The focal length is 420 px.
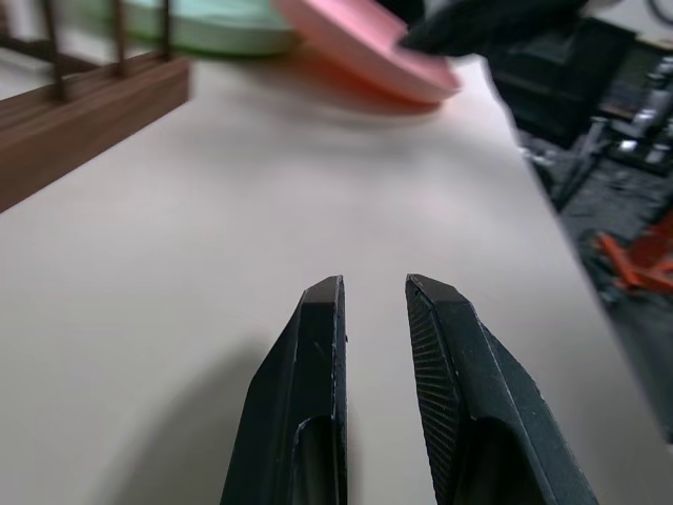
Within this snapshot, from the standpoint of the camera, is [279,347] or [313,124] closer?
[279,347]

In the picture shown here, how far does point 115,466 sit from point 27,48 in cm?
21.0

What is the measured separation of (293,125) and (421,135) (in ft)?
0.292

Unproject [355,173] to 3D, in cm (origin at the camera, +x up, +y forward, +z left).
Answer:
(4.0, 20.5, -1.0)

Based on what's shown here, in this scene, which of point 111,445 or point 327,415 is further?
point 111,445

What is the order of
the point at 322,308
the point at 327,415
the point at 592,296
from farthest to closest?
1. the point at 592,296
2. the point at 322,308
3. the point at 327,415

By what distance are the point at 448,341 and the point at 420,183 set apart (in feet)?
0.516

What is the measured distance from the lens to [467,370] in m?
0.064

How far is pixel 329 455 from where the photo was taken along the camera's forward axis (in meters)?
0.062

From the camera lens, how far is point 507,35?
0.583 feet

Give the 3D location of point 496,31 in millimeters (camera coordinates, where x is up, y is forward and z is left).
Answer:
(96, 176, -69)

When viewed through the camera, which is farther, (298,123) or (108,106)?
(298,123)

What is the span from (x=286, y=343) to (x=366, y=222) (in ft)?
0.346

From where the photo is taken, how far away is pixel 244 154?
0.192 meters

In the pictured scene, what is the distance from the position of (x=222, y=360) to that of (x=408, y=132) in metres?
0.211

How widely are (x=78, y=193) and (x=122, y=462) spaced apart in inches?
3.90

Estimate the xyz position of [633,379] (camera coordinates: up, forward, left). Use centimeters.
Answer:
(-4.3, 14.1, -10.2)

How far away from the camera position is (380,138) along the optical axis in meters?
0.247

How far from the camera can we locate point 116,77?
17.6 cm

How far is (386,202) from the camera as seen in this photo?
0.191 meters

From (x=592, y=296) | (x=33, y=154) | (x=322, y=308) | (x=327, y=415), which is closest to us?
(x=327, y=415)

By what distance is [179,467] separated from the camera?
0.082m

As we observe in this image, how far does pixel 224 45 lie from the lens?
0.878ft
